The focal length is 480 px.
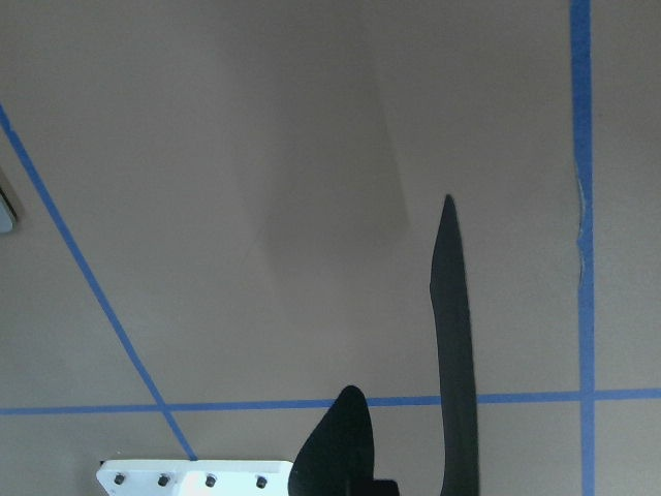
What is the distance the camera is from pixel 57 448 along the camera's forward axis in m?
0.531

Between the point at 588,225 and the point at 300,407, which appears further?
the point at 300,407

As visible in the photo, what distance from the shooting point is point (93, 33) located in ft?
0.927

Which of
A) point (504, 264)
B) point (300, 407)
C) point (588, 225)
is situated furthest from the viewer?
point (300, 407)

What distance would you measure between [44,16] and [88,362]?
296mm

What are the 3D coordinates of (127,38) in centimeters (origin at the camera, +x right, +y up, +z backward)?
(-12.0, 12.3, -28.1)

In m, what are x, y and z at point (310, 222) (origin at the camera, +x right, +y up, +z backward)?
(-0.014, 0.016, -0.323)

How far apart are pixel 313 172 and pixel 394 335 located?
139 millimetres

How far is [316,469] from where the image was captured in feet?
0.574

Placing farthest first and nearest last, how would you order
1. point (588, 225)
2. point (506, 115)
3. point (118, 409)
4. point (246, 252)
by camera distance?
point (118, 409), point (246, 252), point (588, 225), point (506, 115)

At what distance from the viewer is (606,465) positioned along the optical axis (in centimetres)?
38.9

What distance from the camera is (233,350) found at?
40.0 centimetres

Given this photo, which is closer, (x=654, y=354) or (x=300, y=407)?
(x=654, y=354)

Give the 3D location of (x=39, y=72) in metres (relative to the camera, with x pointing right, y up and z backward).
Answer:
(-0.184, 0.110, -0.301)

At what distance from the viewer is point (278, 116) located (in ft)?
0.947

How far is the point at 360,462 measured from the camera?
0.181 metres

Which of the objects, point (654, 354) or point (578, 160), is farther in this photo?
point (654, 354)

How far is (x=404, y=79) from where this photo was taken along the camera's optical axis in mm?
264

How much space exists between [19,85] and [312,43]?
0.197 metres

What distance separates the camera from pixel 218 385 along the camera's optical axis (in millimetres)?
427

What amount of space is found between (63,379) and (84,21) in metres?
0.339

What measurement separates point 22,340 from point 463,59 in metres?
0.447

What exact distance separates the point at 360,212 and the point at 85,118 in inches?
7.52
